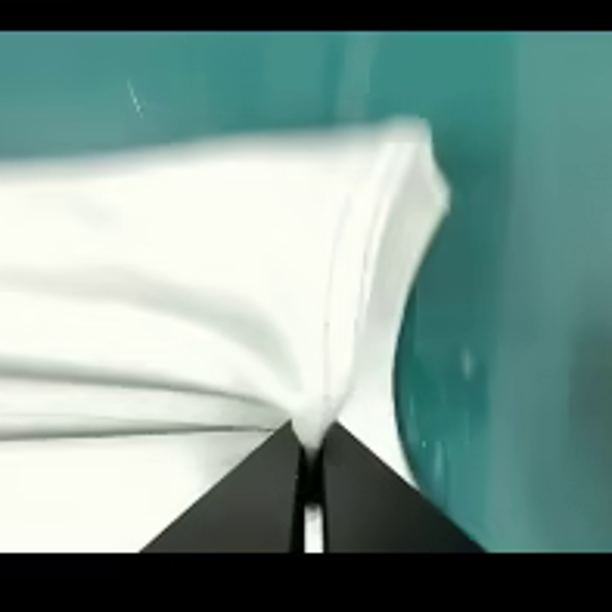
how far away is point (346,113) from the camera in this shot
24.4 cm

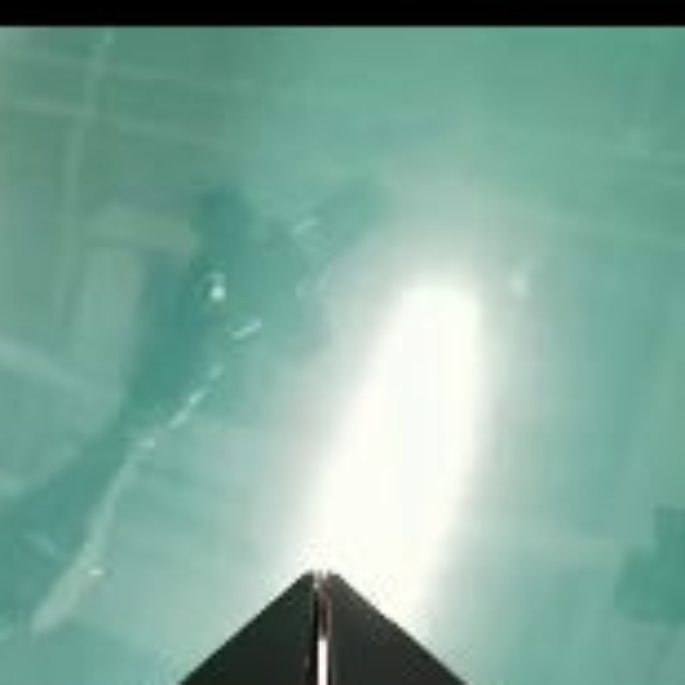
how far away is point (90,139) from the camera in this shot
41.7 cm

